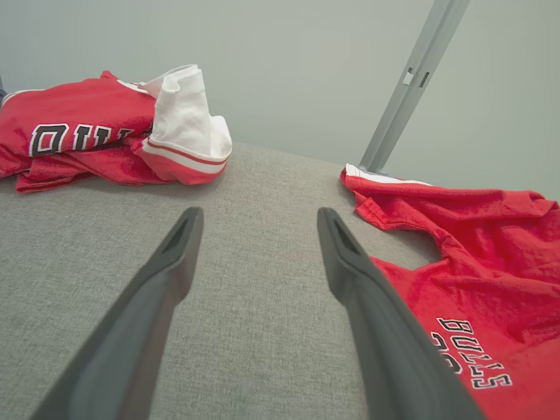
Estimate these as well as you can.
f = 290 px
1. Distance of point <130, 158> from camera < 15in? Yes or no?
yes
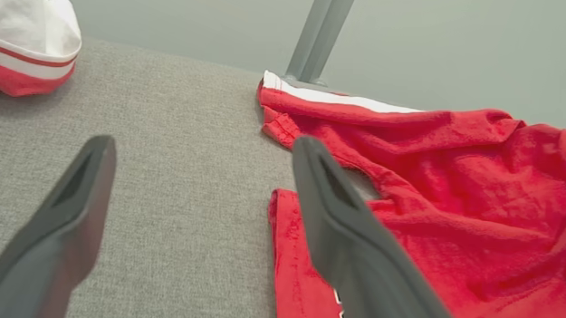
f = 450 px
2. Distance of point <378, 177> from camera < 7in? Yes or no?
no
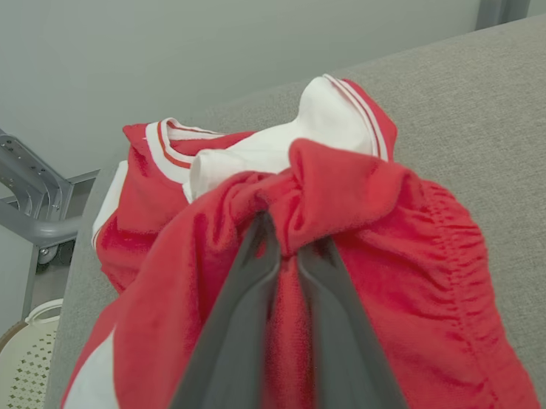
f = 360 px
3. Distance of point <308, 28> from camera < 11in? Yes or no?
no
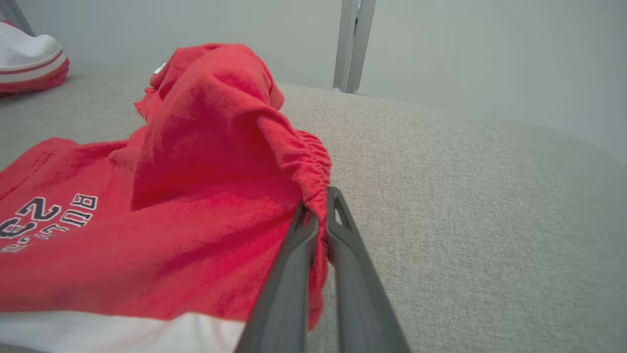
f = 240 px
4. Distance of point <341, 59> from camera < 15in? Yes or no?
no
